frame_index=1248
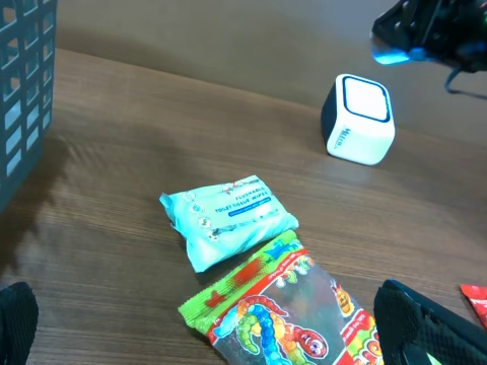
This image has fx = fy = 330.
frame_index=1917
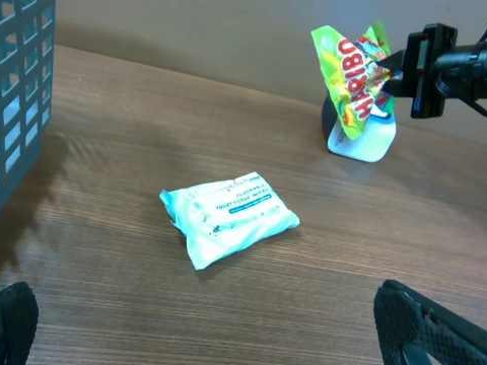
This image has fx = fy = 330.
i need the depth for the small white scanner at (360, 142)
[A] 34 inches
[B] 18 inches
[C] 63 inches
B
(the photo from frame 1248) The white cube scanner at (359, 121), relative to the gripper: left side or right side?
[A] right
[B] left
A
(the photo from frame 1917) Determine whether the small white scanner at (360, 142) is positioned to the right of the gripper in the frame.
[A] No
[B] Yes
B
